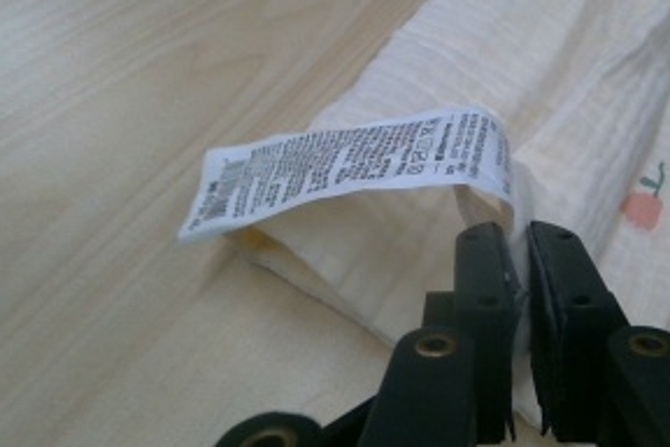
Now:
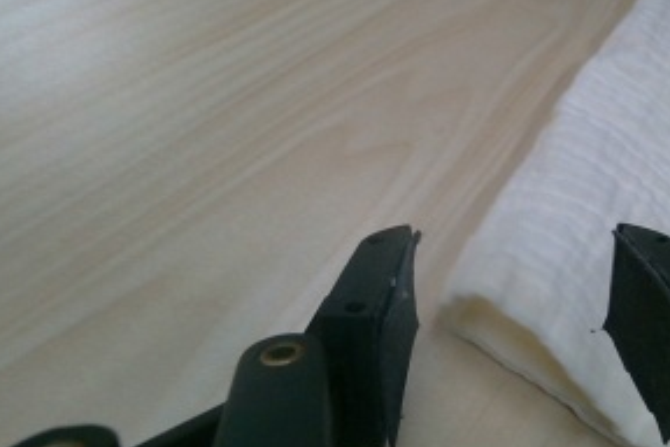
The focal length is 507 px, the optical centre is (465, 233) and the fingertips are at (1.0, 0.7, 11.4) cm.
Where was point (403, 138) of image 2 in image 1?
[258, 51]
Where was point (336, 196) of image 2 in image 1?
[184, 104]
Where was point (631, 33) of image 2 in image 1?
out of view
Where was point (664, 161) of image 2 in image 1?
[503, 80]
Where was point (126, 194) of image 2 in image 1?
out of view
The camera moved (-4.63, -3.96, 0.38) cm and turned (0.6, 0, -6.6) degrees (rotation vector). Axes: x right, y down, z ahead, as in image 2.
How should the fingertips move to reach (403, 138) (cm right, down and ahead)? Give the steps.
Same point in image 1: (258, 51)
Lens distortion: small
With the camera's turn undone = (258, 51) rotated by (-0.6, 0, 6.6) degrees = (281, 35)
Parallax in x = 281 - 403 = -122 px
Pixels from centre = 281 - 465 = -184 px
Depth = (focal length * move right - pixels from centre * move ahead) / parallax = (507 * (-4.63) - (-184) * 0.38) / (-122) = (-2347.41 - (-69.92)) / (-122) = -2277.49 / (-122) = 18.7 cm
Right of the camera = (x - centre x) * depth / focal length = (403 - 465) * 18.7 / 507 = -2.3 cm
Down from the camera = (y - centre y) * depth / focal length = (138 - 233) * 18.7 / 507 = -3.5 cm
From the fingertips = (right, down, depth) - fingertips = (-2.3, -3.5, 18.7) - (1.0, 0.7, 11.4) = (-3.3, -4.2, 7.3) cm
Between the fingers? no
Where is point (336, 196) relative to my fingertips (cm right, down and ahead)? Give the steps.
Same point in image 1: (184, 104)
Lens distortion: small
With the camera's turn undone = (184, 104) rotated by (-0.6, 0, 6.6) degrees = (201, 78)
Parallax in x = 201 - 336 = -135 px
Pixels from centre = 201 - 465 = -264 px
Depth = (focal length * move right - pixels from centre * move ahead) / parallax = (507 * (-4.63) - (-264) * 0.38) / (-135) = (-2347.41 - (-100.32)) / (-135) = -2247.09 / (-135) = 16.6 cm
Right of the camera = (x - centre x) * depth / focal length = (336 - 465) * 16.6 / 507 = -4.2 cm
Down from the camera = (y - centre y) * depth / focal length = (196 - 233) * 16.6 / 507 = -1.2 cm
From the fingertips = (right, down, depth) - fingertips = (-4.2, -1.2, 16.6) - (1.0, 0.7, 11.4) = (-5.2, -1.9, 5.2) cm
Between the fingers? no
